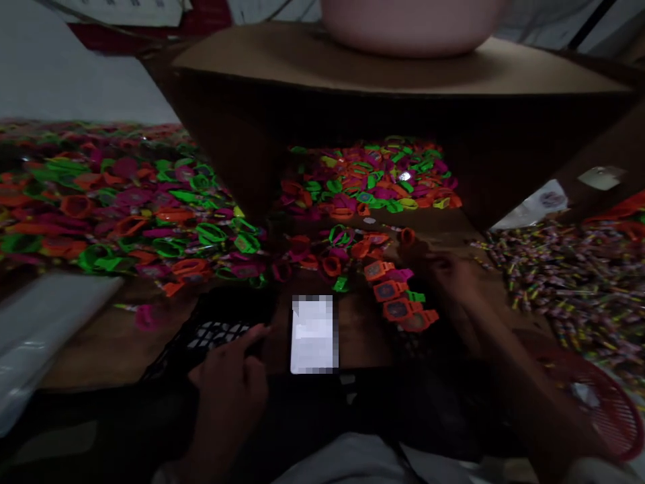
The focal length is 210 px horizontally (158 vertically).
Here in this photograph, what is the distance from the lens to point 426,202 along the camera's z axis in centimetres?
51.0

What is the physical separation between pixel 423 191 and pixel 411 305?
1.347ft

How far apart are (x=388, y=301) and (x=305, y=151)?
0.49 m

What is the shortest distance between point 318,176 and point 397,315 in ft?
1.44

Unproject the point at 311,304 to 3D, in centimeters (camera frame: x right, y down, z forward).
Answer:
(-1.6, 13.5, 34.6)

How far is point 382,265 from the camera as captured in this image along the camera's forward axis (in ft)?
1.01

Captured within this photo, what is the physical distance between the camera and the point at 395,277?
295 mm

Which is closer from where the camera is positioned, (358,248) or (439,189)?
(358,248)

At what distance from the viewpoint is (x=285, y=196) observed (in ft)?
1.67

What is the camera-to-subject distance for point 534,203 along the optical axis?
370mm

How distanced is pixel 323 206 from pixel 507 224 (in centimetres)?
41.6

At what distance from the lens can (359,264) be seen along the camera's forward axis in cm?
39.7

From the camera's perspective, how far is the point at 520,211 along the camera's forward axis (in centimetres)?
36.9

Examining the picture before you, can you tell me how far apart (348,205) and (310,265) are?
8.70 inches

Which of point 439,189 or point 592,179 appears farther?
point 439,189

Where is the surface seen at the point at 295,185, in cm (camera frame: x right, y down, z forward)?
(-6.2, -17.6, 51.6)

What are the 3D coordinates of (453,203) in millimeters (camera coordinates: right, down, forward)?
(331, -132, 494)

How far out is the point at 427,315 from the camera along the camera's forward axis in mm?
250

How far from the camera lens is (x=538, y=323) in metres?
0.32

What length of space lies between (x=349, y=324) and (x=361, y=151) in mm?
527
